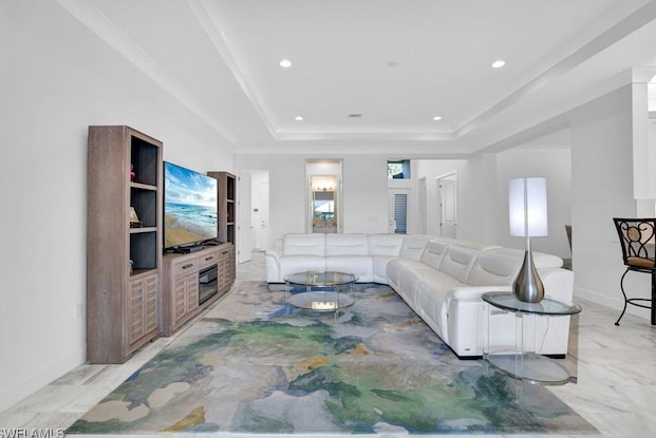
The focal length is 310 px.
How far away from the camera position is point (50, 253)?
218cm

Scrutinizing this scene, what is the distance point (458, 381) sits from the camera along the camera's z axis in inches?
84.5

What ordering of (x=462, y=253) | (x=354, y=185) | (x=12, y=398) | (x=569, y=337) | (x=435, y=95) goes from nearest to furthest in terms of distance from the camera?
(x=12, y=398) → (x=569, y=337) → (x=462, y=253) → (x=435, y=95) → (x=354, y=185)

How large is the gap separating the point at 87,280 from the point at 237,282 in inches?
119

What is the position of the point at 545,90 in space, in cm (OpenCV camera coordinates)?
(264, -156, 377)

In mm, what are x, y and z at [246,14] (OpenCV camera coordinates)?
(-693, -1746, 2661)

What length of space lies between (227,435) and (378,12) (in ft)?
10.6

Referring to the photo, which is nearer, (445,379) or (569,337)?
(445,379)

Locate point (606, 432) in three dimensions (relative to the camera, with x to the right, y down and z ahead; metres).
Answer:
(1.50, 1.15, 1.65)

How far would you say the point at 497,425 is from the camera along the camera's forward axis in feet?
5.57

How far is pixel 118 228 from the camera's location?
8.11 ft

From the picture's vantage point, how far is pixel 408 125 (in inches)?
242

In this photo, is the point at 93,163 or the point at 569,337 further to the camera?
the point at 569,337

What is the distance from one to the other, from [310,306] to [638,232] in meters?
3.42

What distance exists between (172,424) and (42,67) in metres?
2.46

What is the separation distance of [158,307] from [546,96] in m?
5.14

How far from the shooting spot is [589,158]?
160 inches

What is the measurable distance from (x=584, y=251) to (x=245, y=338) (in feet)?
14.6

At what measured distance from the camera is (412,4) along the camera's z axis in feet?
8.37

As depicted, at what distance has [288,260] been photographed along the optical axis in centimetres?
505

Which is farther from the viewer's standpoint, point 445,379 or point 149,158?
point 149,158

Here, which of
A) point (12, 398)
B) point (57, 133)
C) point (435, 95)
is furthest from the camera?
point (435, 95)

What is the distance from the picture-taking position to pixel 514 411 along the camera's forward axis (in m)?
1.83
